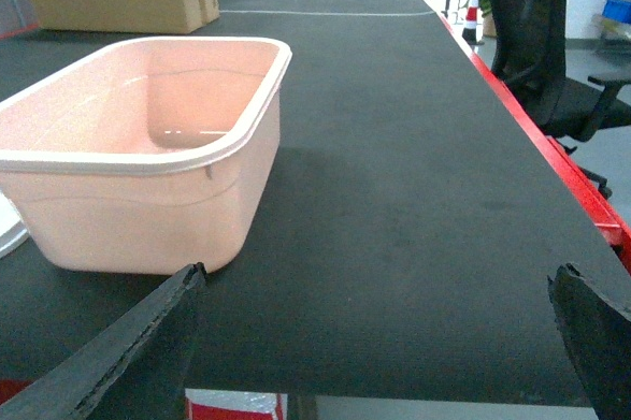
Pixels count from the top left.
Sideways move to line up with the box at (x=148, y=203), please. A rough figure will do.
Roughly 16 cm left for the box at (x=148, y=203).
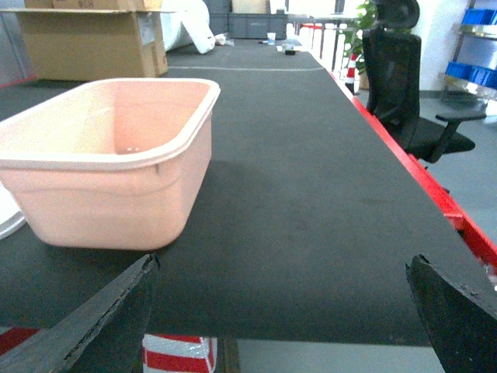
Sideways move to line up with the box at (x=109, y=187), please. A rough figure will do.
Roughly 16 cm left for the box at (x=109, y=187).
